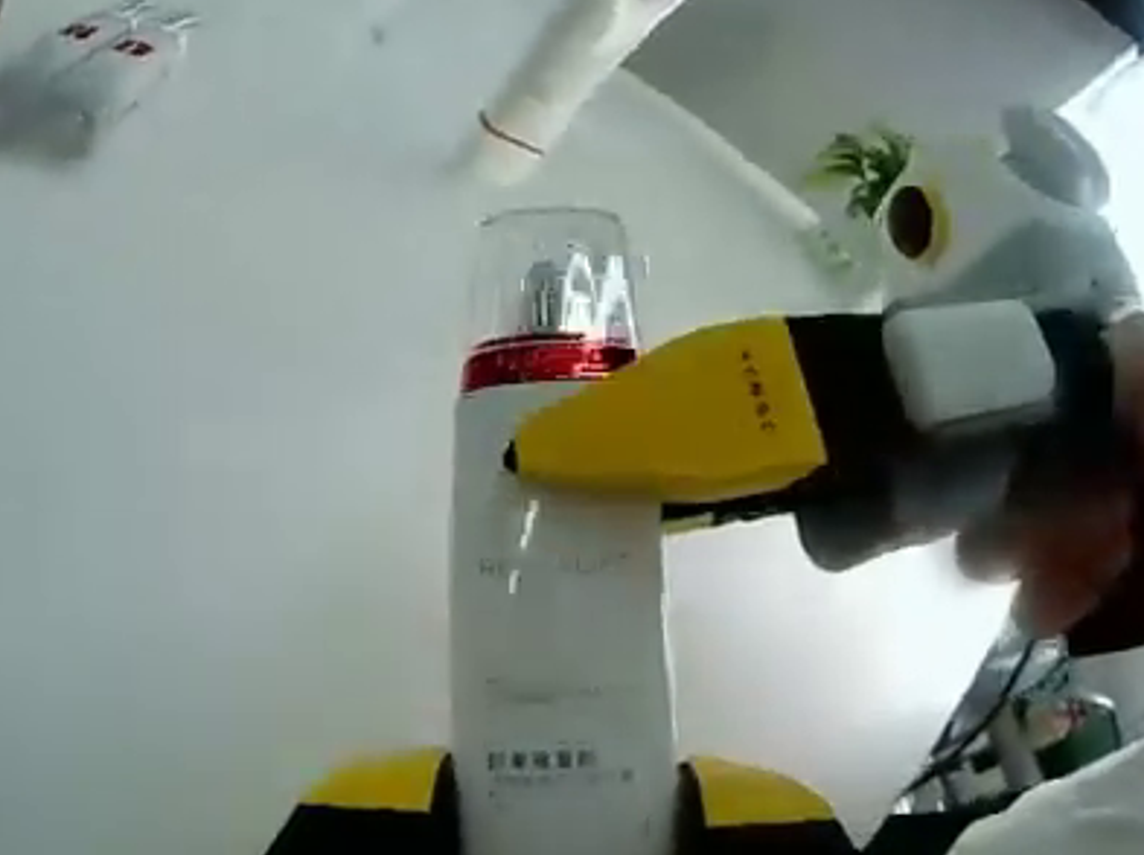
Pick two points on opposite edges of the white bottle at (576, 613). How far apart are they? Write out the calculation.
True span ≈ 3.4 cm
Edge pixels: (451, 615), (660, 612)
Span in the image = √((660 - 451)² + (615 - 612)²) = 209 px
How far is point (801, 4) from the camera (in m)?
2.15
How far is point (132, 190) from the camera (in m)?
0.15
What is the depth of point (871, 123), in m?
2.09
